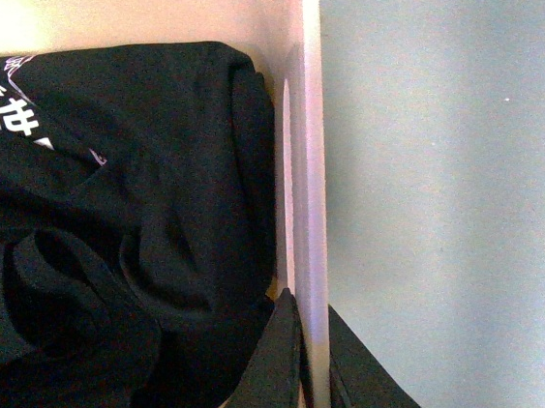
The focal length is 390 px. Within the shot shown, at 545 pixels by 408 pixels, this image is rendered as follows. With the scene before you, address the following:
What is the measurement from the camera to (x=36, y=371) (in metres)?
0.232

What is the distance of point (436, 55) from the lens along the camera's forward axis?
32.5 cm

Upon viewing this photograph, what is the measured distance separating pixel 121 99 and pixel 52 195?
78mm

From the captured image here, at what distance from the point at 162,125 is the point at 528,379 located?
34.8 centimetres

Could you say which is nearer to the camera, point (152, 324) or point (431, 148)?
point (152, 324)

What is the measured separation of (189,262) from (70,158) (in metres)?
0.118

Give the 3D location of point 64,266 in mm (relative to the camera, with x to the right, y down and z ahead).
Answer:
(-131, 39, 235)

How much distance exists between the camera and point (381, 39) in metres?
0.324

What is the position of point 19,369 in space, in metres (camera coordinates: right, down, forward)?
(-0.157, 0.103, 0.230)

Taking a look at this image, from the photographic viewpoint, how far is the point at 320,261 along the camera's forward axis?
7.5 centimetres

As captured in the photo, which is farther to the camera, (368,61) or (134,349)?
(368,61)

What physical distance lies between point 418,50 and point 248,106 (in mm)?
191

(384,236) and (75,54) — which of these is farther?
(384,236)

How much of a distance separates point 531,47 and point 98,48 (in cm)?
33.9

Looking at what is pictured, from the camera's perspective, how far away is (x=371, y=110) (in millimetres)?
321

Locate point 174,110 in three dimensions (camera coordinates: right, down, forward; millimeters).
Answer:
(-57, -55, 224)

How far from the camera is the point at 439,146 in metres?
0.322

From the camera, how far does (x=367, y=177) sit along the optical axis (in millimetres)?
319

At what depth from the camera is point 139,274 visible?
22.4cm

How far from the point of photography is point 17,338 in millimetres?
216

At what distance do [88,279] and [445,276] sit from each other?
0.890 ft
